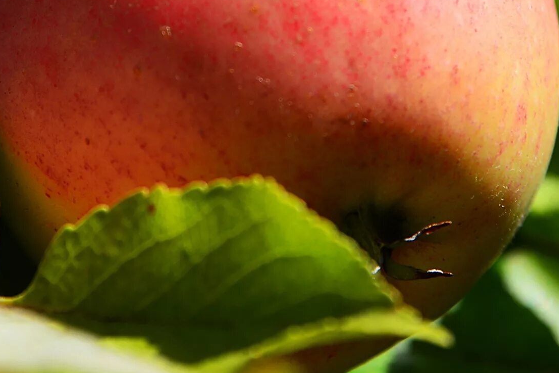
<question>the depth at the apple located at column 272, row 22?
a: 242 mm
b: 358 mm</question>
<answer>a: 242 mm</answer>
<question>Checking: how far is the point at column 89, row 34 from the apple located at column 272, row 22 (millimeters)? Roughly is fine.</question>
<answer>23 mm</answer>
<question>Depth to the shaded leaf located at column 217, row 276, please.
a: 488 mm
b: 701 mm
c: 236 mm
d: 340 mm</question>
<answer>c: 236 mm</answer>
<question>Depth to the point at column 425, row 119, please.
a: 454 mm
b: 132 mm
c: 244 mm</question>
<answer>c: 244 mm</answer>
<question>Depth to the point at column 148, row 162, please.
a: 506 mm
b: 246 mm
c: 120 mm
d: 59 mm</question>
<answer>b: 246 mm</answer>
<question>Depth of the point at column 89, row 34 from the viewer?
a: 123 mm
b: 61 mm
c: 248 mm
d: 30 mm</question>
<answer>c: 248 mm</answer>
